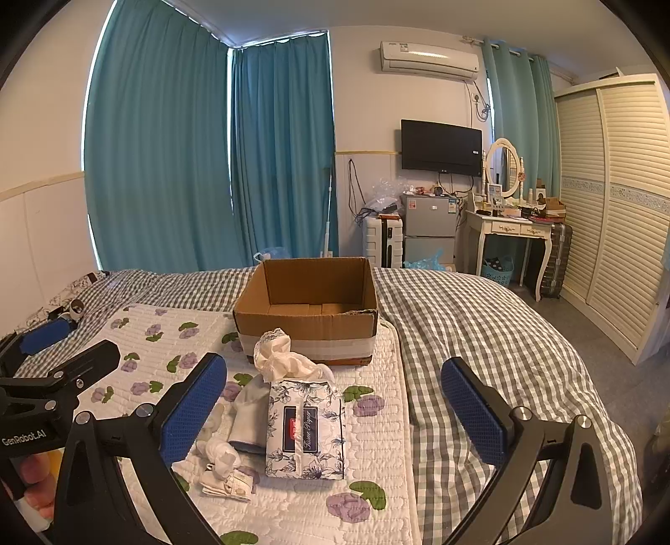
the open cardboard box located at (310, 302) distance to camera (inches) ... 21.7
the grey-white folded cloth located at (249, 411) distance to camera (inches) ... 11.5
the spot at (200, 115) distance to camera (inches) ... 56.8
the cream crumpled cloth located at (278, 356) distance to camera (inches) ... 12.0
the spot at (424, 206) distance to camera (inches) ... 67.0
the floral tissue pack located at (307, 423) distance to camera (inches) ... 9.5
